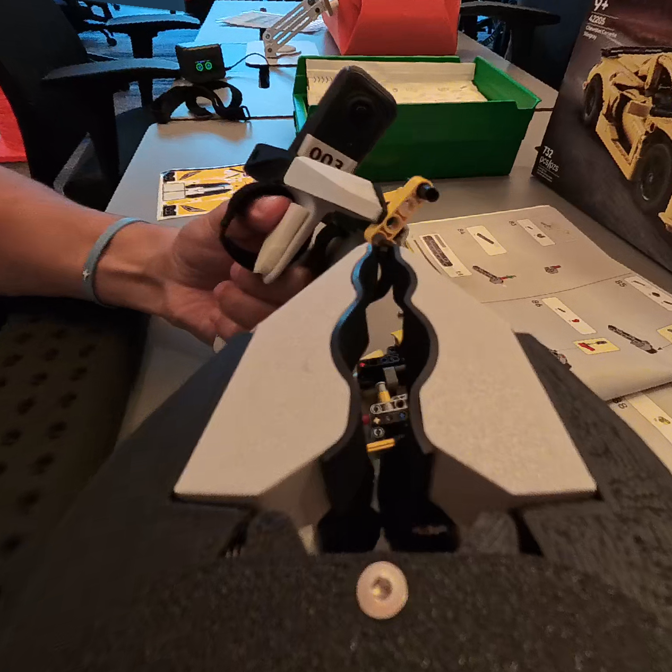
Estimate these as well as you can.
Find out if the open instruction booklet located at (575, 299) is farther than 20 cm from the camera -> yes
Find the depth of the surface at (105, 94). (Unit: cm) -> Roughly 85.9 cm.
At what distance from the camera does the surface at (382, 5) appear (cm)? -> That's 84.2 cm.
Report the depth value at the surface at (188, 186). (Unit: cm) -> Close to 53.4 cm.
